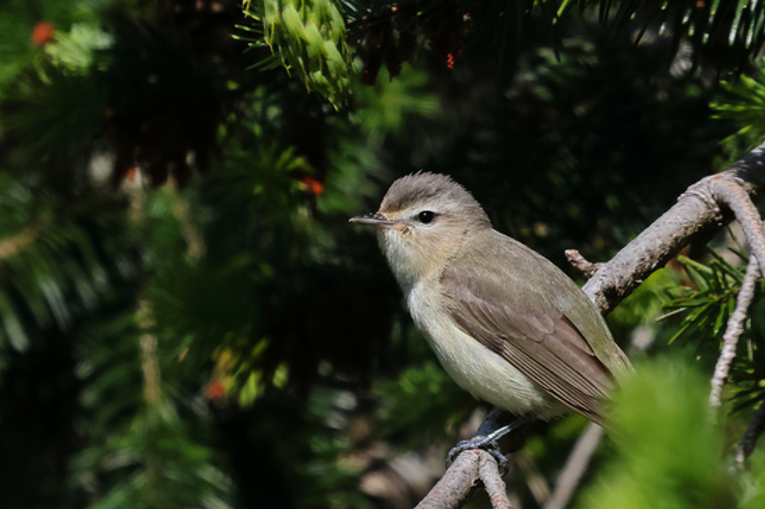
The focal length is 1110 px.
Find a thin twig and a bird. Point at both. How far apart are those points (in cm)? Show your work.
Thin twig: at (748, 293), depth: about 30.4 cm
Bird: at (494, 306), depth: about 37.6 cm
Offset across the image: about 6.2 cm
Depth offset = 37.6 - 30.4 = 7.2 cm
Distance = sqrt(offset across the image^2 + depth offset^2) = sqrt(6.2^2 + 7.2^2) = 9.5 cm
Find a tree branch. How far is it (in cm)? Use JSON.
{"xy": [602, 296], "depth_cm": 34.7}
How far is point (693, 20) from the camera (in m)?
0.326
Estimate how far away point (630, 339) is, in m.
0.406
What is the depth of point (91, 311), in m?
0.422
